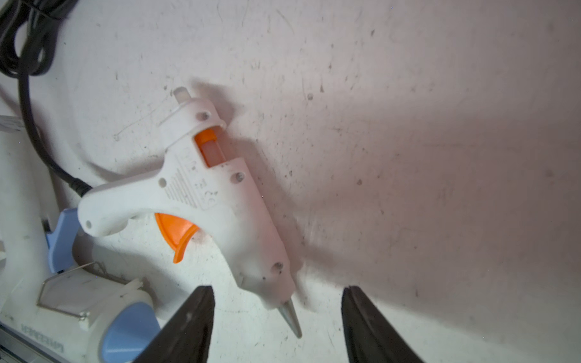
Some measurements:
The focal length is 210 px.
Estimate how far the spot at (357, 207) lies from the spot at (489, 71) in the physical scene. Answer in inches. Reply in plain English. I'd say 2.8 in.
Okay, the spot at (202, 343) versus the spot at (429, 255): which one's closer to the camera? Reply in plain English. Going with the spot at (202, 343).
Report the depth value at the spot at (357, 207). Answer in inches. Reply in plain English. It's 4.3 in away.
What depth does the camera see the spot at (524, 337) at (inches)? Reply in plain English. Roughly 4.1 in from the viewpoint.
